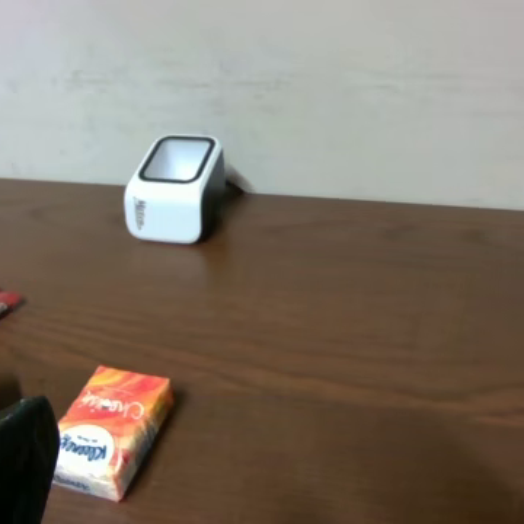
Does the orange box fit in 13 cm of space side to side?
Yes.
